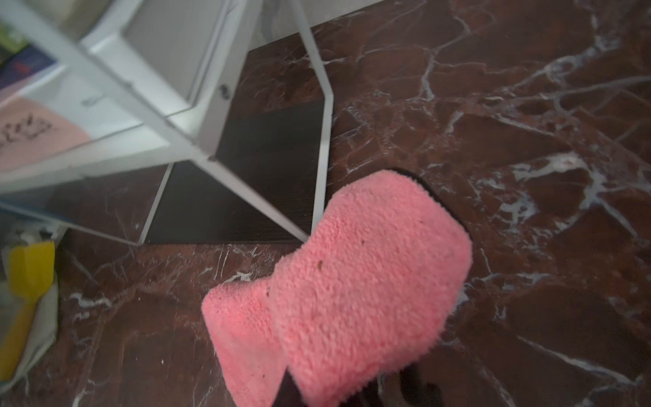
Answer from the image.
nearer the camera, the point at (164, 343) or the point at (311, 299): point at (311, 299)
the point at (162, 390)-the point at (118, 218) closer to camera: point at (162, 390)
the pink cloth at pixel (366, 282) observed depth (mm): 73
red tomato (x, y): No red tomato in view
